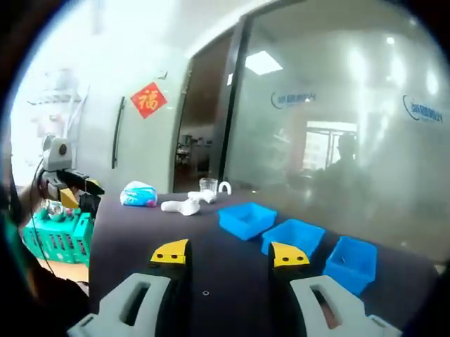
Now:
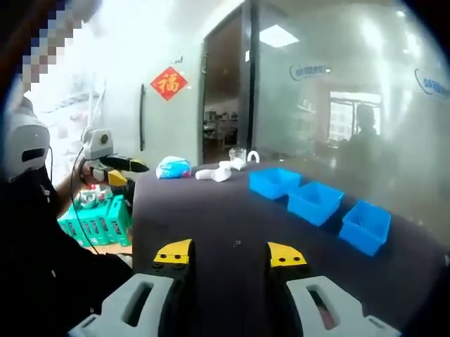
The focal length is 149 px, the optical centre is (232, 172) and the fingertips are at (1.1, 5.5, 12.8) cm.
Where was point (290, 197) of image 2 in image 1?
[265, 238]
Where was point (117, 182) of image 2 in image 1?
[68, 204]
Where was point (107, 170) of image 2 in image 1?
[59, 188]
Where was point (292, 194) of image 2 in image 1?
[266, 235]
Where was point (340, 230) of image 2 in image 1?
[323, 271]
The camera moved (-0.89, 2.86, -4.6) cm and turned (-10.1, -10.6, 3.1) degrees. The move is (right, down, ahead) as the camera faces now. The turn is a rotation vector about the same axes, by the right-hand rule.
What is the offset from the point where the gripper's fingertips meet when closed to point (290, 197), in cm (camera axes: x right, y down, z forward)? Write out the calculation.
In image 1: (265, 238)
Lens distortion: too large to triangulate
Depth by eye ≈ 35.6 cm
Right of the camera ≈ 14.7 cm
Down from the camera ≈ 6.4 cm
Offset = (right, down, depth) - fingertips = (14.7, 6.4, 35.6) - (1.1, 5.5, 12.8) = (13.6, 0.9, 22.8) cm
Between the fingers? no
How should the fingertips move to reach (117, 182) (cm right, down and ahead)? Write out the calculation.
In image 1: (68, 204)
Lens distortion: too large to triangulate
Depth by eye ≈ 21.1 cm
Right of the camera ≈ -21.1 cm
Down from the camera ≈ 1.9 cm
Offset = (right, down, depth) - fingertips = (-21.1, 1.9, 21.1) - (1.1, 5.5, 12.8) = (-22.2, -3.6, 8.3) cm
Between the fingers? no
